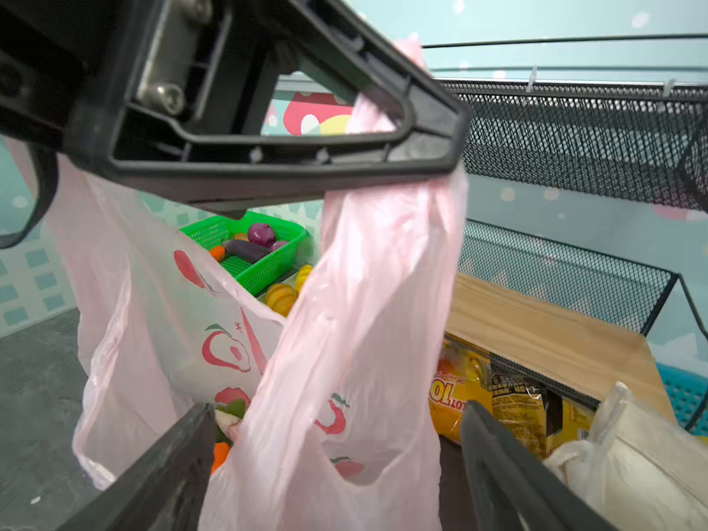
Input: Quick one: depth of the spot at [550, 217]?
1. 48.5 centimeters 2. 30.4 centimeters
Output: 1. 48.5 centimeters
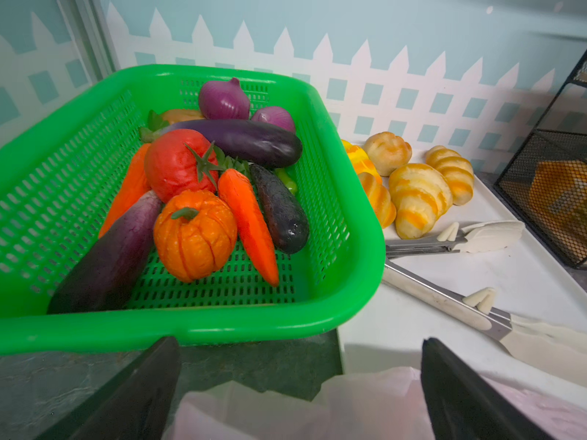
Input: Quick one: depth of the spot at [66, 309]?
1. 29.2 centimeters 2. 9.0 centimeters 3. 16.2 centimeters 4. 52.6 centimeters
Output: 3. 16.2 centimeters
